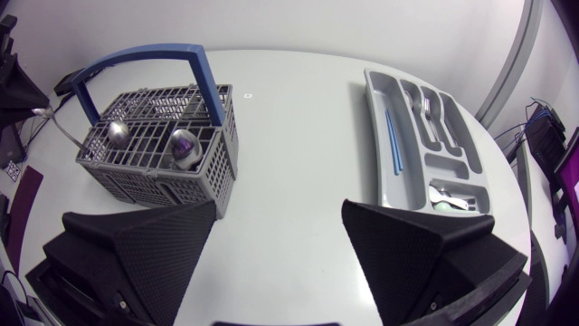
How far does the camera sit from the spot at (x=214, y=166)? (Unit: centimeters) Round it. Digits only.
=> 21
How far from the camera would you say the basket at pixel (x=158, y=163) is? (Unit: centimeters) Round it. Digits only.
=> 18
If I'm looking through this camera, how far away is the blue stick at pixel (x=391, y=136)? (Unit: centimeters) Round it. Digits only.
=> 37
